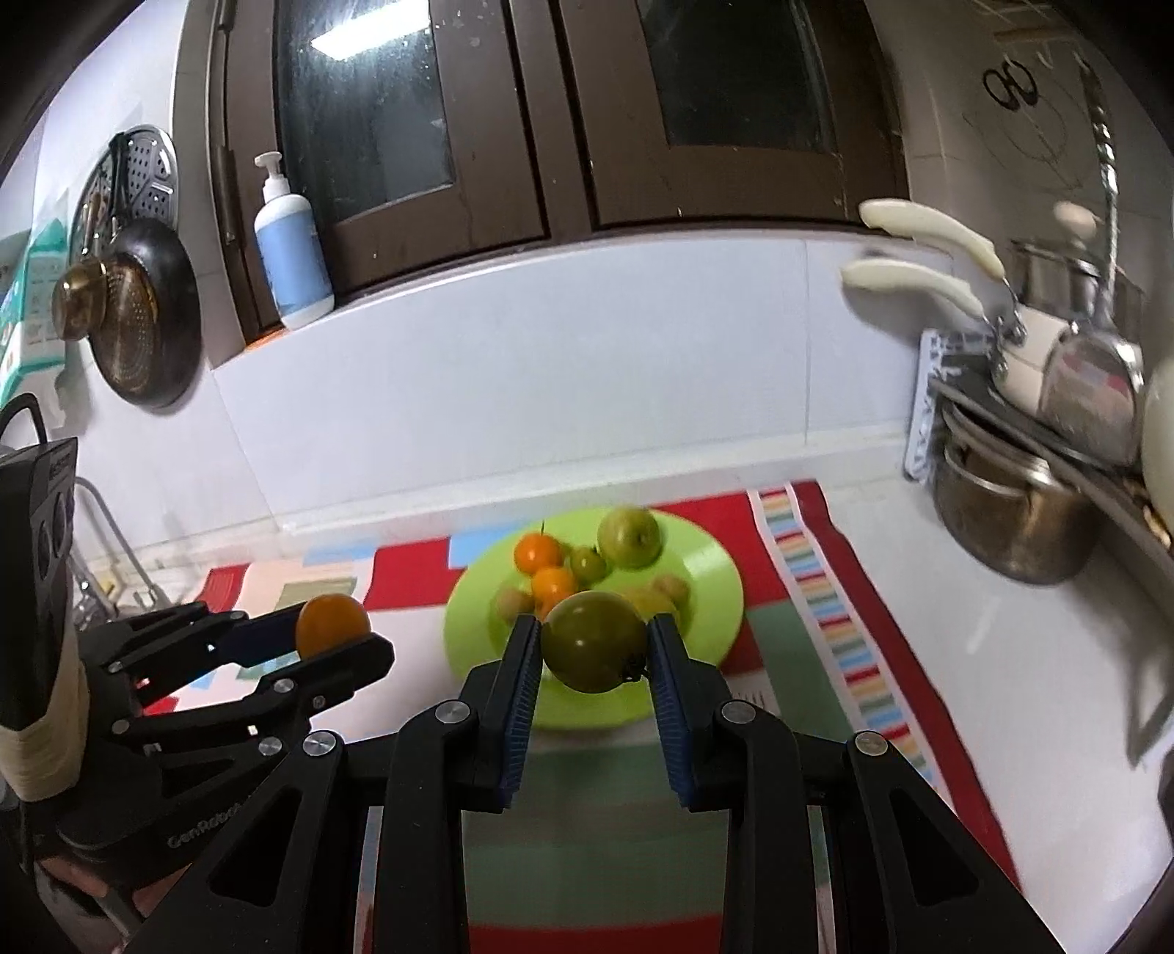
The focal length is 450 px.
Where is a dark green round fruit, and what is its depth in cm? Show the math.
Position in the image: (593, 640)
Opposite edges: (546, 662), (643, 620)
Span in the image = √((643 − 546)² + (662 − 620)²) = 106 px
Physical span ≈ 2.8 cm
Distance from the camera = focal length × physical span / span in the image = 450 × 2.8 / 106 = 11.9 cm
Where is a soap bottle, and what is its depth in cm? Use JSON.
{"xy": [293, 245], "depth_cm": 29.2}
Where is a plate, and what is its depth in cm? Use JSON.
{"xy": [716, 579], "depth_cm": 31.8}
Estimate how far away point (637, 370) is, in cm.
36.9
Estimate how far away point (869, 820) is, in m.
0.047
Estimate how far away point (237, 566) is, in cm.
44.1
